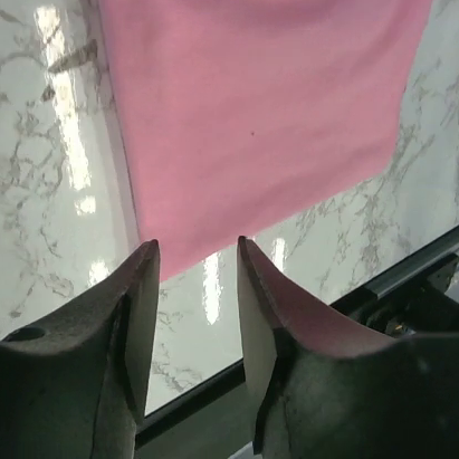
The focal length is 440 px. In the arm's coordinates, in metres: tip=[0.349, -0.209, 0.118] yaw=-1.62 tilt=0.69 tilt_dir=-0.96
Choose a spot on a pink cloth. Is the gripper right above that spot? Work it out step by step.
Pink cloth: pixel (263, 40)
Where the gripper would land: (84, 150)
Error right in the picture ≈ 0.104 m
Error up in the picture ≈ 0.048 m
Picture right, in the arm's axes = (cos(yaw), sin(yaw)) = (cos(-1.62), sin(-1.62)) = (-0.049, -0.999)
Picture up, in the arm's axes = (-sin(yaw), cos(yaw)) = (0.999, -0.049)
Move = error right · picture right + error up · picture up = 0.104 · (-0.049, -0.999) + 0.048 · (0.999, -0.049) = (0.043, -0.106) m
Goal = tip + move = (0.349, -0.209) + (0.043, -0.106) = (0.392, -0.315) m
Length of the move = √(0.043² + (-0.106)²) = 0.114 m
Lined up (within 0.02 m)? 0.114 ≥ 0.02, so no
